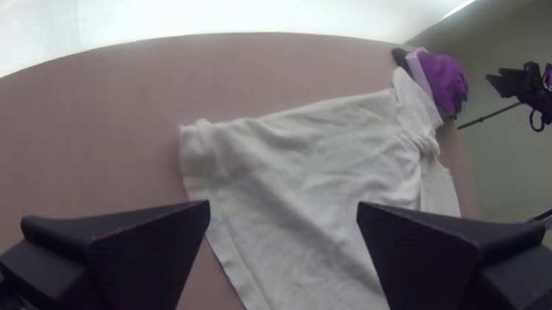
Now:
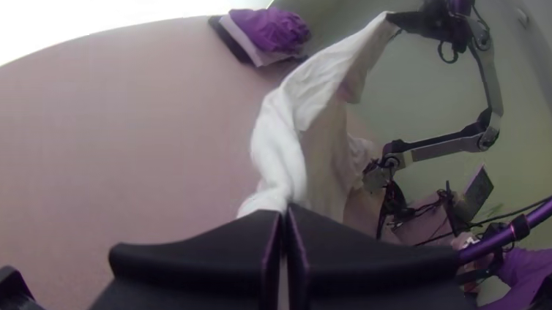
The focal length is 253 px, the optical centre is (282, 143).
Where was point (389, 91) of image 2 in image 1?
[490, 149]
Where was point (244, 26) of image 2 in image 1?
[430, 77]
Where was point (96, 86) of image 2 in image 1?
[306, 121]
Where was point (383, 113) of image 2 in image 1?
[476, 168]
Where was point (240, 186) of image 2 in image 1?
hidden
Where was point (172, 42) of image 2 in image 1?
[369, 73]
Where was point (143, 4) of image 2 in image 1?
[329, 5]
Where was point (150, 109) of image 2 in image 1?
[359, 166]
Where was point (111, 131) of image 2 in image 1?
[325, 192]
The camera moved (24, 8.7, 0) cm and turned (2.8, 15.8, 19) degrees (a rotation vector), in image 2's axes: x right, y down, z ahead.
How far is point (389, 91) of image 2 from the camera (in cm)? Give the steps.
Same point in image 1: (490, 149)
Lens distortion: too large to triangulate
Depth by eye: about 182.1 cm
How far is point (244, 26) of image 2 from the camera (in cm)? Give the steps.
Same point in image 1: (430, 77)
Lens distortion: too large to triangulate
Depth by eye: about 60.4 cm
